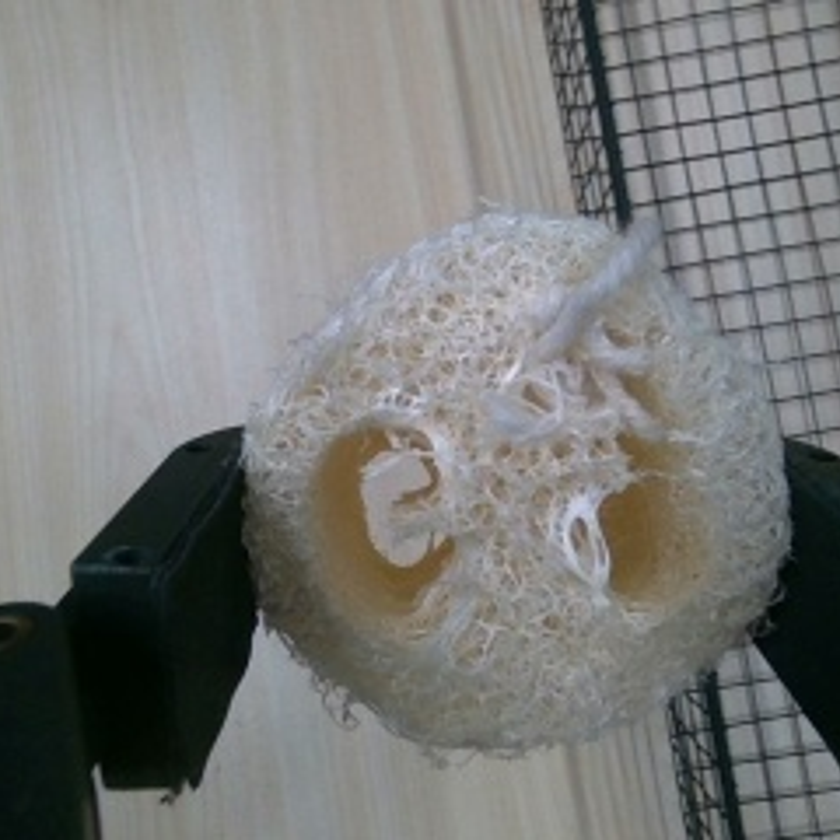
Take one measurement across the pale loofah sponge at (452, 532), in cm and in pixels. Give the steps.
Physical span ≈ 5.5 cm
Endpoints: (291, 646), (724, 343)
Apparent span = √((724 − 291)² + (646 − 343)²) = 528 px
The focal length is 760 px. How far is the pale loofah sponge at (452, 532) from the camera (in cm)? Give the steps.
Depth = focal length × physical span / apparent span = 760 × 5.5 / 528 = 7.9 cm
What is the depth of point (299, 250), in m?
0.282
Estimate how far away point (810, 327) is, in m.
0.266
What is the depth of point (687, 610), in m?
0.074
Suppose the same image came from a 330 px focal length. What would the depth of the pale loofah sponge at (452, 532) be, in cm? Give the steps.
Depth = focal length × physical span / apparent span = 330 × 5.5 / 528 = 3.4 cm
